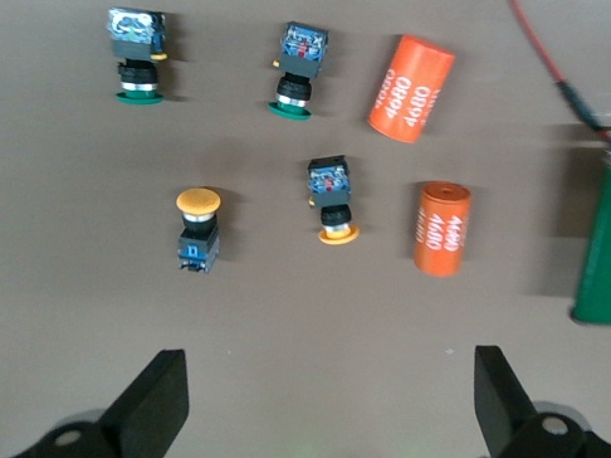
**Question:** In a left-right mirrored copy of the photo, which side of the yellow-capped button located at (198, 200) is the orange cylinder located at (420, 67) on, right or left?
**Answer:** Left

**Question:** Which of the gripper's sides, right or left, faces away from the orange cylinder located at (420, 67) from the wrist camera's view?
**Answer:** Left

